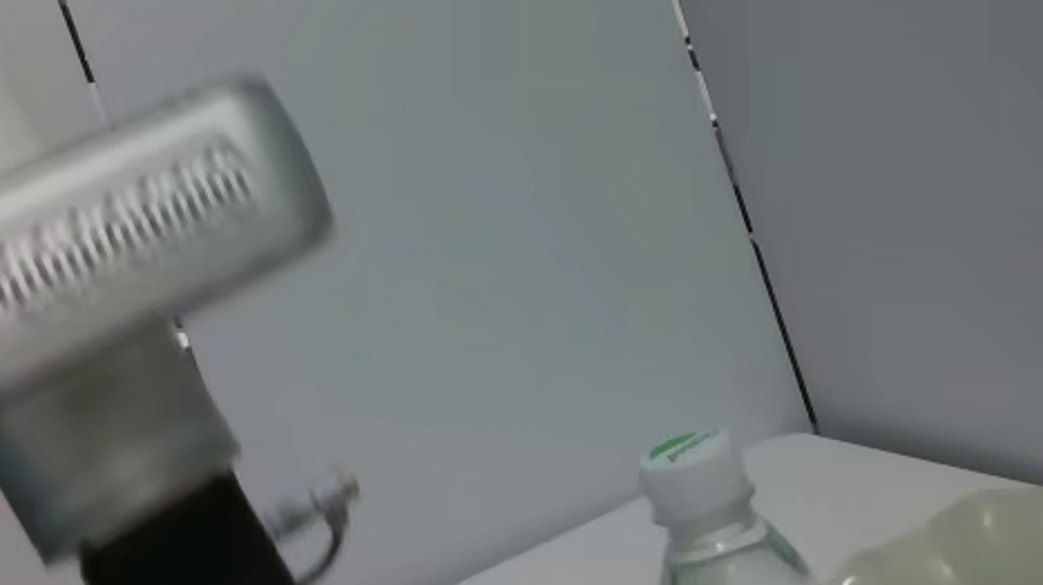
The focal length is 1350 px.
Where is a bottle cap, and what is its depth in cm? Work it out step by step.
Position in the image: (695, 474)
Edge pixels: (644, 493), (741, 460)
Apparent span = sqrt((741 - 644)**2 + (493 - 460)**2) = 102 px
Physical span ~ 3.1 cm
Depth = focal length * physical span / apparent span = 1350 * 3.1 / 102 = 41.0 cm
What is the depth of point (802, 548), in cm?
78.1
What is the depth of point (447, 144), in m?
0.934
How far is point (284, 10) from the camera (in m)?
0.903
